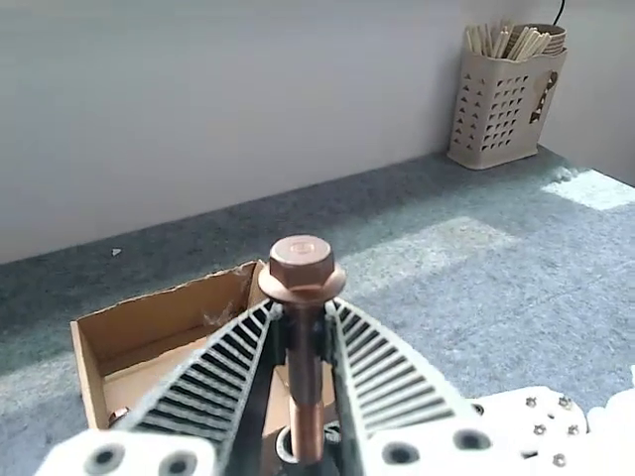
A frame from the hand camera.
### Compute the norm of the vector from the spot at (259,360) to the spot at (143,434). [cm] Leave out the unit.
3.1

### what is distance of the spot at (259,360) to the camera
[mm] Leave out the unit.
104

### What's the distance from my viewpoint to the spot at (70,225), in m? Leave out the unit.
0.471

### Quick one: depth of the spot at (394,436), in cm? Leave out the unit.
7.7

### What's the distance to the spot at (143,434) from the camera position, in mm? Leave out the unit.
79

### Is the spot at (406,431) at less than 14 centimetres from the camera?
yes

